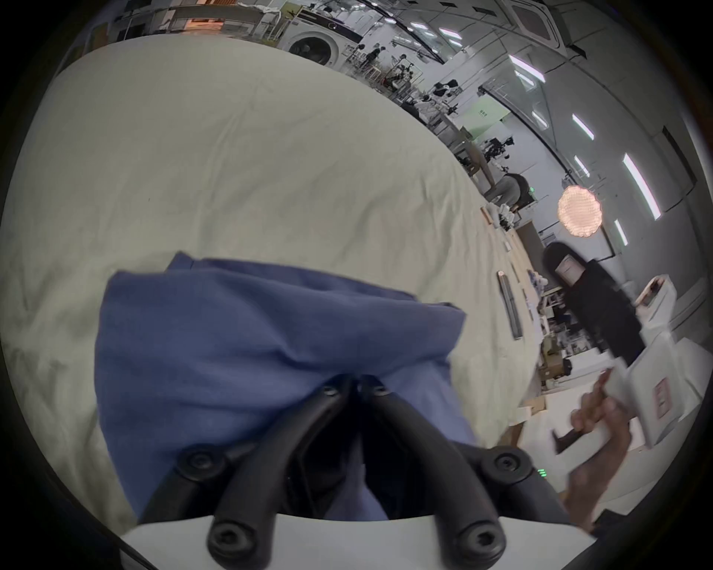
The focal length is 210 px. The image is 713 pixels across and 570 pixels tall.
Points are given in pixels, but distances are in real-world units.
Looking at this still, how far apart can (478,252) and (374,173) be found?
0.912 ft

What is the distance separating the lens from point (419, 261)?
231 mm

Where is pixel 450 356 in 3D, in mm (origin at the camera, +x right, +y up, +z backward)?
(99, -76, -202)

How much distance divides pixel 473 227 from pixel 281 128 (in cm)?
44.7

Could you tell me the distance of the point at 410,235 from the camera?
0.793 feet

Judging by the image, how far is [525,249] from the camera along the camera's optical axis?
260.7 centimetres

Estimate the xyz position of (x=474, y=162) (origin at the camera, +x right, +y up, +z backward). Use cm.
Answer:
(117.7, 123.0, -166.0)

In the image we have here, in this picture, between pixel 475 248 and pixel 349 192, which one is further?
pixel 475 248

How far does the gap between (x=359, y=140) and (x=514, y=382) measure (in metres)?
0.491

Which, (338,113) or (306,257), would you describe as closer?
(306,257)

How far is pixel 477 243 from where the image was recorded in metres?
0.411

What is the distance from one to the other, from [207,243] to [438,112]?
5963 millimetres

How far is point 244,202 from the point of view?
13.0 cm

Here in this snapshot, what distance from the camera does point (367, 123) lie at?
0.333 m

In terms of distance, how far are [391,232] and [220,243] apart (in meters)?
0.166

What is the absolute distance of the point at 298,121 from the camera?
0.667 feet

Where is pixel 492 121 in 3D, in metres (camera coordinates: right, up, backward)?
(3.203, 3.873, -3.251)

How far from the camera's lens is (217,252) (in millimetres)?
108

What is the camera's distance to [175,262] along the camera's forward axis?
0.294ft

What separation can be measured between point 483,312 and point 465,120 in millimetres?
6023

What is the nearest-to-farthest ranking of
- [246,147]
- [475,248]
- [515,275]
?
1. [246,147]
2. [475,248]
3. [515,275]

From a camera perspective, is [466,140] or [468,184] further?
[466,140]

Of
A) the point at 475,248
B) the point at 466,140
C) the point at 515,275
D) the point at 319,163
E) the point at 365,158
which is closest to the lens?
the point at 319,163
